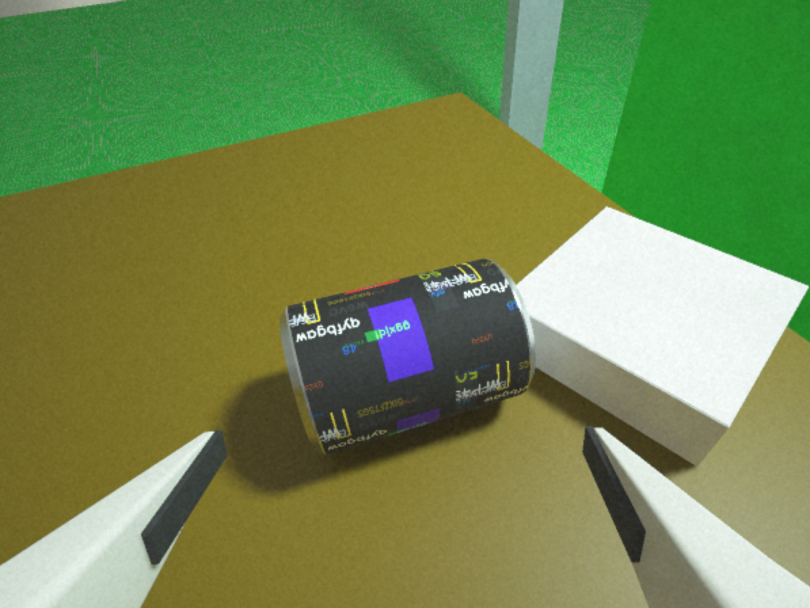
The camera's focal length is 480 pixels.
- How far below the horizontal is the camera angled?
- About 44°.
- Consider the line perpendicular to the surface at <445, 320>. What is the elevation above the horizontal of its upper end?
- About 64°.
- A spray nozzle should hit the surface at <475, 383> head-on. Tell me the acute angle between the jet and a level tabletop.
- About 14°.
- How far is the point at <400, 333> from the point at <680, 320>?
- About 15.1 centimeters.
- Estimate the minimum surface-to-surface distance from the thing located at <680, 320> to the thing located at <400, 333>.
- About 0.5 centimeters.
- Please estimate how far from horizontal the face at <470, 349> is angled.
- About 49°.
